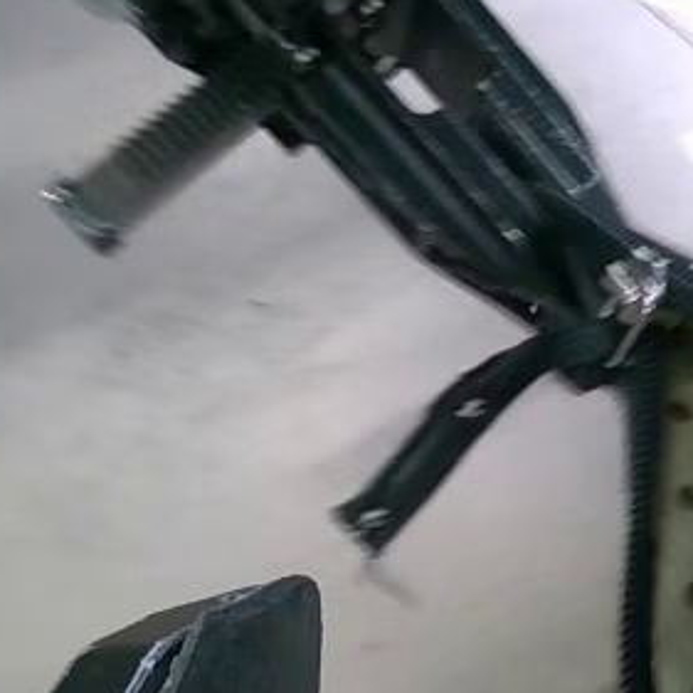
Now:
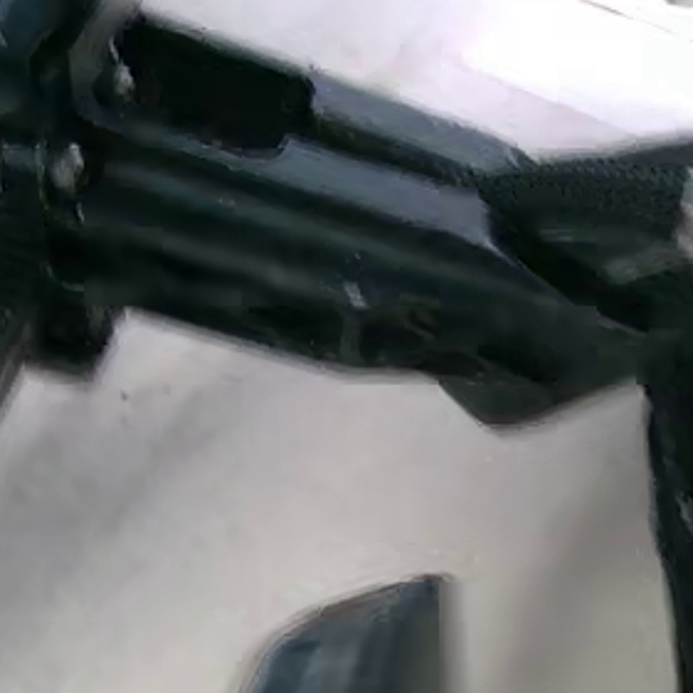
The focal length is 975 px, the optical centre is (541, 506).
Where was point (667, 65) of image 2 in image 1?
out of view
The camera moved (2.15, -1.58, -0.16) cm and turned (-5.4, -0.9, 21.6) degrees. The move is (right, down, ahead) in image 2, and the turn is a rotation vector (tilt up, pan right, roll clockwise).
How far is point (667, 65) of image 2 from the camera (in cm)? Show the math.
Same point in image 1: out of view, so can't triangulate
Estimated depth ~ 27.8 cm
